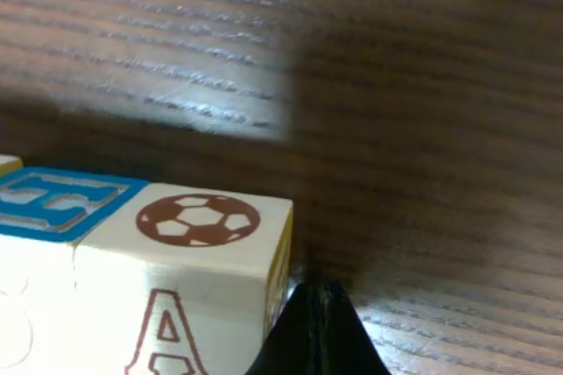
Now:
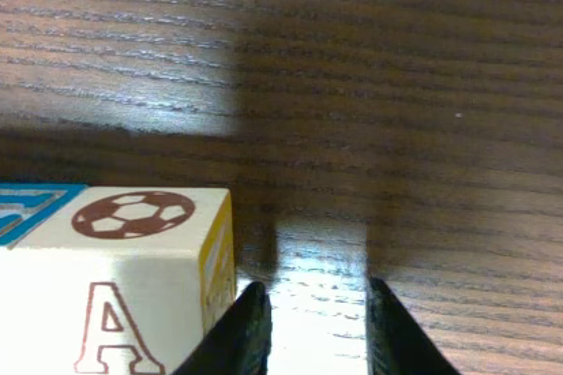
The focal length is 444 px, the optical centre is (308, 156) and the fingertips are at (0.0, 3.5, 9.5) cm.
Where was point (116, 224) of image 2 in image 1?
[181, 228]
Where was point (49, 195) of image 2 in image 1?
[112, 189]
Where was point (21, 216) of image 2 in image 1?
[85, 209]
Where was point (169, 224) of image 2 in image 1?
[235, 235]
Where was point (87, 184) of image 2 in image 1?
[150, 180]
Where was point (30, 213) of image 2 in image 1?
[94, 207]
